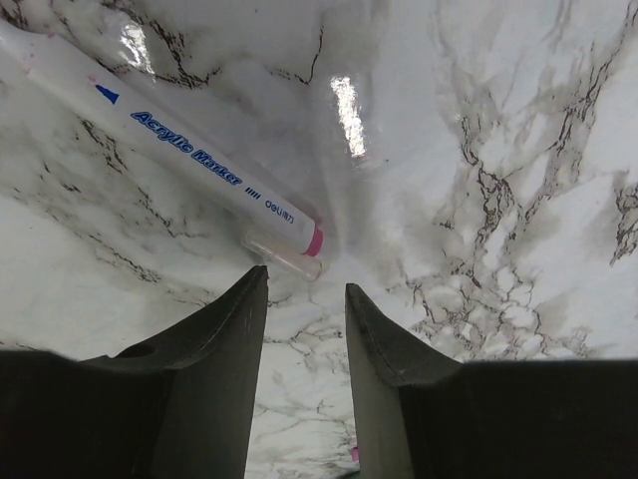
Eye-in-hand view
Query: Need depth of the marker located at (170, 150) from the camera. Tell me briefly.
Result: Looking through the camera, the marker located at (170, 150) is about 100 millimeters away.
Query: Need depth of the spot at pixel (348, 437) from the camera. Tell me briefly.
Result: Looking through the camera, the spot at pixel (348, 437) is about 349 millimeters away.
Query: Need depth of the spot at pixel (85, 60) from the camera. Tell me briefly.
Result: Looking through the camera, the spot at pixel (85, 60) is about 86 millimeters away.
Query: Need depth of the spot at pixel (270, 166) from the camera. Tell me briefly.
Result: Looking through the camera, the spot at pixel (270, 166) is about 121 millimeters away.
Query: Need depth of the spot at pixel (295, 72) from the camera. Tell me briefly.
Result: Looking through the camera, the spot at pixel (295, 72) is about 101 millimeters away.
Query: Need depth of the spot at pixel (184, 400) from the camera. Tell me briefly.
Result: Looking through the camera, the spot at pixel (184, 400) is about 62 millimeters away.
